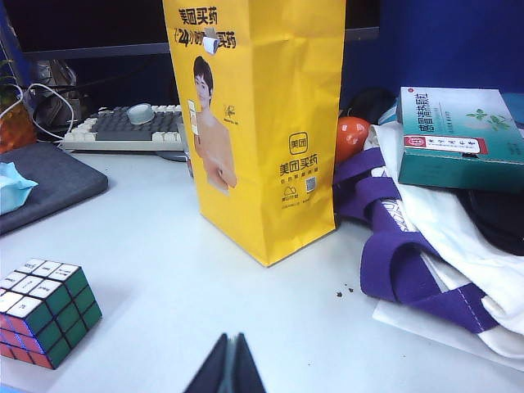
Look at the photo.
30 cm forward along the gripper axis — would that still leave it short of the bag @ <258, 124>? No.
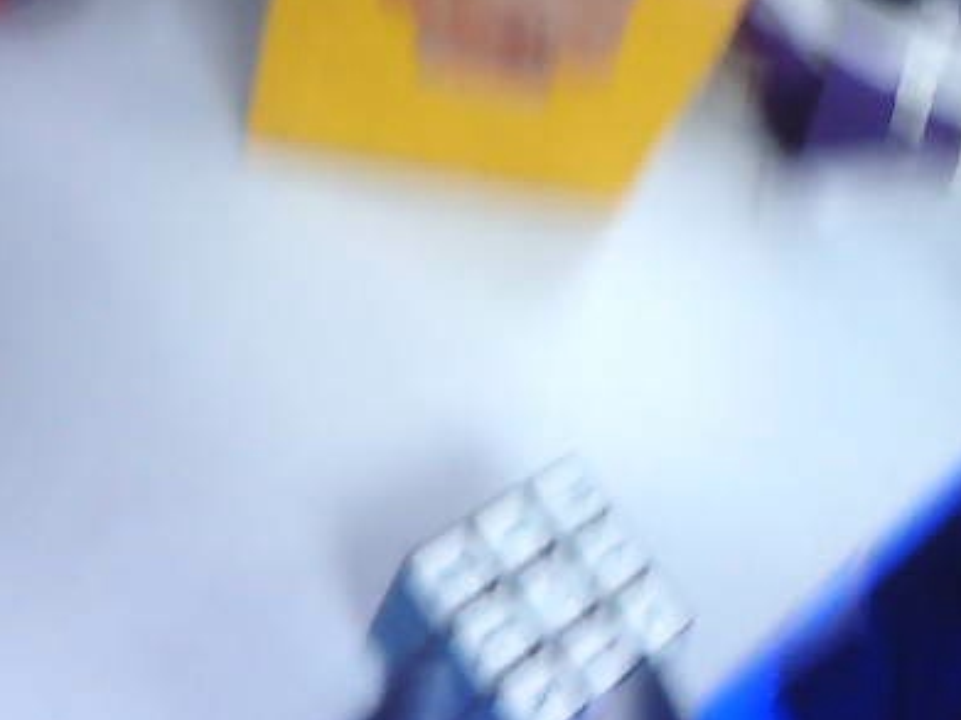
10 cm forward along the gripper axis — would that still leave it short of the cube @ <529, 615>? Yes.
